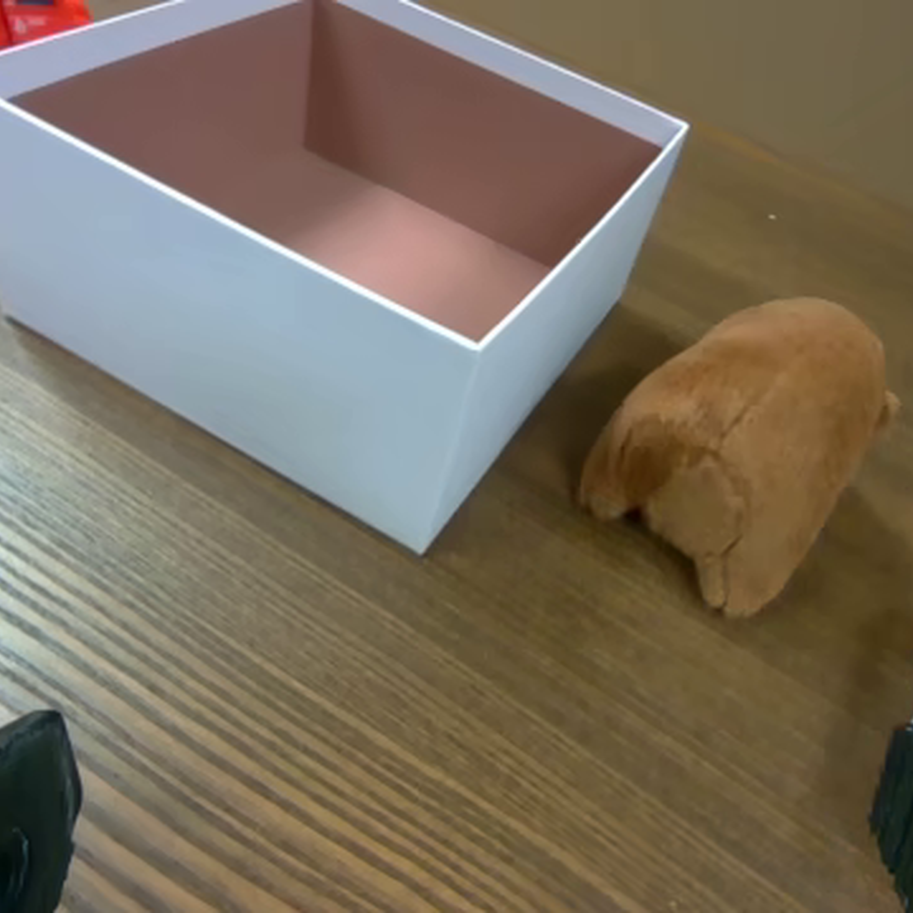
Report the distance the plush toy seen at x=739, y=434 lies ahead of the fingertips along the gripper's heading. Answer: The plush toy seen at x=739, y=434 is 15.9 cm ahead.
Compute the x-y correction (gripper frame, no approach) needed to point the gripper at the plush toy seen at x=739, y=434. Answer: Go 7.4 cm right and 2.8 cm down.
